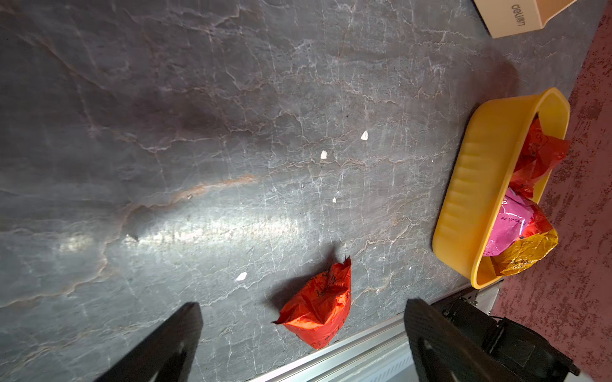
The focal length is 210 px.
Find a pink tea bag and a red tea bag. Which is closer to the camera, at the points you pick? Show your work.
Pink tea bag: at (515, 214), depth ~ 25.2 cm
Red tea bag: at (315, 312), depth ~ 18.5 cm
Depths: 18.5 < 25.2
Closer: red tea bag
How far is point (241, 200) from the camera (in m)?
0.157
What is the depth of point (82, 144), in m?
0.107
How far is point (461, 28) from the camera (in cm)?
23.2
